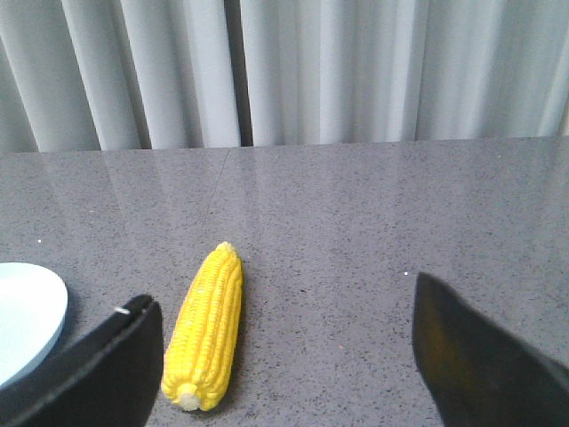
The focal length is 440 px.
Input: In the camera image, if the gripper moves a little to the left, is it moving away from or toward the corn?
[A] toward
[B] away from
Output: A
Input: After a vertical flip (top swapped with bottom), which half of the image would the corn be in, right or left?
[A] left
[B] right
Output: A
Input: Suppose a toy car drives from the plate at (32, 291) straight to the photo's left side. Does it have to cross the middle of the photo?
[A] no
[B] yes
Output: A
